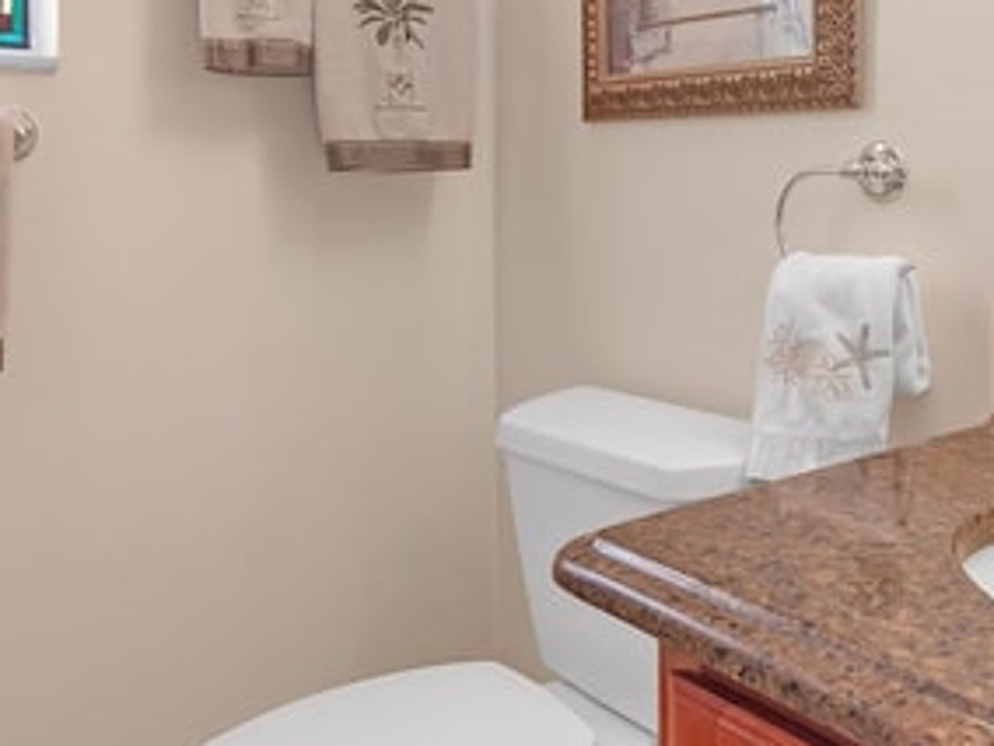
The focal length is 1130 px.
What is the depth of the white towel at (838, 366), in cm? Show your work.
Endpoints: (805, 251), (805, 472)
True span ≈ 23.4 cm
Span in pixels = 472 − 251 = 221 px
Depth = focal length × true span ÷ span in pixels = 1130 × 23.4 ÷ 221 = 119.6 cm
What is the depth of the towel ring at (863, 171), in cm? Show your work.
Endpoints: (772, 222), (902, 156)
True span ≈ 16.8 cm
Span in pixels = √((902 − 772)² + (222 − 156)²) = 146 px
Depth = focal length × true span ÷ span in pixels = 1130 × 16.8 ÷ 146 = 130.0 cm
